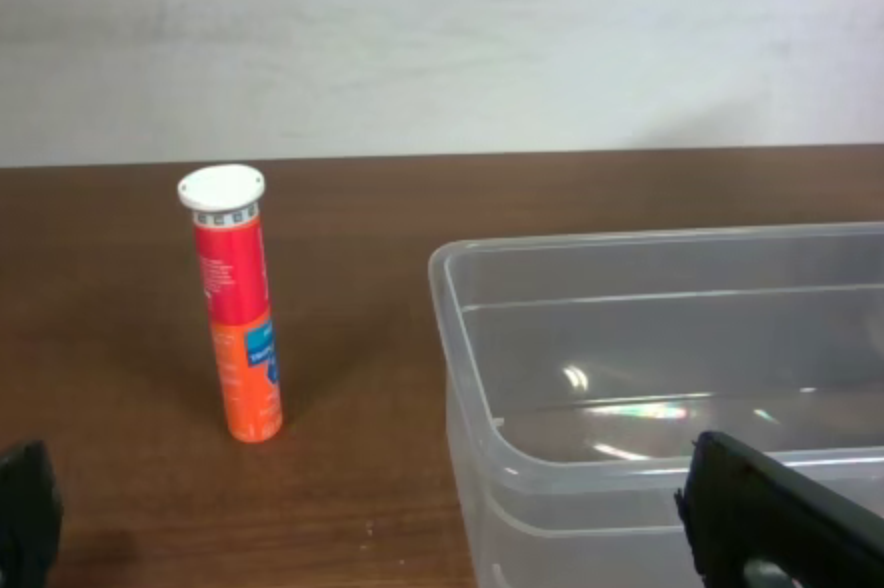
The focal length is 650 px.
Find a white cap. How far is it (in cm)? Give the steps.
Pixel: (219, 189)
Edge pixels: (179, 188), (263, 188)
Size in pixels = 263 - 179 = 84 px
Real size: about 3.4 cm
Distance from the camera = focal length * real size / size in pixels = 650 * 3.4 / 84 = 26.3 cm
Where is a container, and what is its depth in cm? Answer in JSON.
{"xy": [631, 341], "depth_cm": 32.3}
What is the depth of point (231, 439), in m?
0.326
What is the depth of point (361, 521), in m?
0.286
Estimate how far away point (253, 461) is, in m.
0.315
